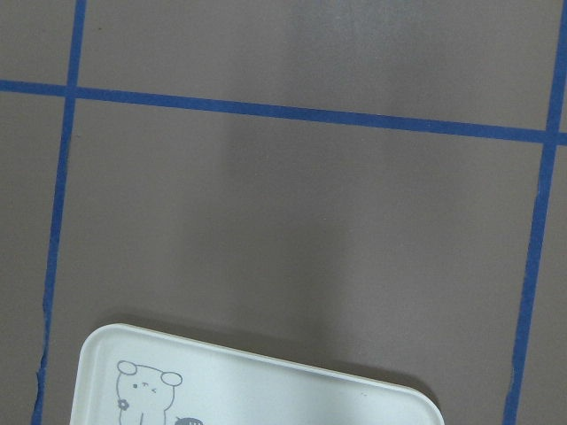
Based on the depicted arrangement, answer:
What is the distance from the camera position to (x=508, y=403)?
1.065ft

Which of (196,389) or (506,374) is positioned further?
(196,389)

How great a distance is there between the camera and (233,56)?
1.127ft

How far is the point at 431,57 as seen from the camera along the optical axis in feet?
1.06

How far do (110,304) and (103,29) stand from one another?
0.24 m

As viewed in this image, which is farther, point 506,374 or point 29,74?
point 29,74

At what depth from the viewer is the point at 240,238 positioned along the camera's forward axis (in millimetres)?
348

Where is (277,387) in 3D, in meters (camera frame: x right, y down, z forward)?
(-0.005, 0.148, 0.343)

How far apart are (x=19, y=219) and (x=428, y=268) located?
362 mm

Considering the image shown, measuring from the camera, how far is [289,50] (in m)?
0.34

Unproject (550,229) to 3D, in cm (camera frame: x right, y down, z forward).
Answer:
(20.8, 1.5, 31.7)

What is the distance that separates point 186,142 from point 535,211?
0.29 m

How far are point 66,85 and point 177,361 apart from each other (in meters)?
0.26

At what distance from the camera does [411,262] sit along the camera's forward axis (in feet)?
1.09

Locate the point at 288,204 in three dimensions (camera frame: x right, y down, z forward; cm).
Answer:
(0.4, -0.5, 34.2)

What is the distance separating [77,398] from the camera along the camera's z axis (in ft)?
1.18

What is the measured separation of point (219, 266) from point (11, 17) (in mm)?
294

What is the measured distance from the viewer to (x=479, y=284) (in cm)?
32.5

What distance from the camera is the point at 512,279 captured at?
1.056ft

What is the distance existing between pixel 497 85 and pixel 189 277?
11.65 inches
